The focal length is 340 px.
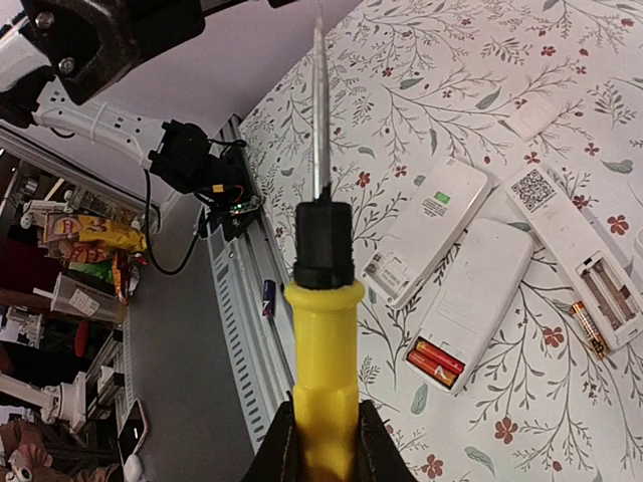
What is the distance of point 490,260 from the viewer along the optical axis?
22.9 cm

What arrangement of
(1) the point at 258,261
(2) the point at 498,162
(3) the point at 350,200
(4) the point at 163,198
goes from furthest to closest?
(4) the point at 163,198 → (1) the point at 258,261 → (3) the point at 350,200 → (2) the point at 498,162

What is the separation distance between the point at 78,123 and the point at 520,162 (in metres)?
0.508

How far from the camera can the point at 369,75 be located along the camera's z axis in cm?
42.7

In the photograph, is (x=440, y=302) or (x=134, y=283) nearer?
(x=440, y=302)

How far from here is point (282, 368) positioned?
1.127 feet

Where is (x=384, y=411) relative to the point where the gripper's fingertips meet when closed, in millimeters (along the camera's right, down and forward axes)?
(49, 90, 164)

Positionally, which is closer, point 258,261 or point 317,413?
point 317,413

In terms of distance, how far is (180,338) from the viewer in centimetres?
49.5

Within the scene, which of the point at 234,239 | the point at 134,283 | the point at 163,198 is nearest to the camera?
the point at 234,239

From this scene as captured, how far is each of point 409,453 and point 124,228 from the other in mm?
733

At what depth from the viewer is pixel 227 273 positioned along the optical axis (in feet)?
1.532

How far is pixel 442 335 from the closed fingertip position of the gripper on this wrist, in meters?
0.168

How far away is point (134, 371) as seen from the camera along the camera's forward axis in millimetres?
581

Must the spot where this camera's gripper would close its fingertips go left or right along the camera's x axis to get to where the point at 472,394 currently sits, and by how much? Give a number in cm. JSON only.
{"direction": "right", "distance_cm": 10.8}

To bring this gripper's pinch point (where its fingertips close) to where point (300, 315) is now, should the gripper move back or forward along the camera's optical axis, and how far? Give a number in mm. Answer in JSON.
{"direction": "back", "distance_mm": 18}

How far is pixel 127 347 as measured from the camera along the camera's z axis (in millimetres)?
643

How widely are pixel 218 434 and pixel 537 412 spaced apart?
35.5cm

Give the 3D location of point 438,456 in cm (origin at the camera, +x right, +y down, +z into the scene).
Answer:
(8.7, 16.4, 21.4)

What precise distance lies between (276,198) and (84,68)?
36.3 centimetres

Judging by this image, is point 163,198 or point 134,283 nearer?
point 134,283

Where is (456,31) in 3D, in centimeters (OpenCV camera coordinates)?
(16.6, -25.9, 35.1)

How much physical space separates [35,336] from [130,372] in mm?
2727

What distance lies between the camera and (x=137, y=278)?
0.698 m

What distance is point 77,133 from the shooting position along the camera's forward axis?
1.195 feet

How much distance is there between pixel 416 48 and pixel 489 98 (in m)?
0.149

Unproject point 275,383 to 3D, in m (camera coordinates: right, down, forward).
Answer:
(-0.050, 0.151, 0.338)
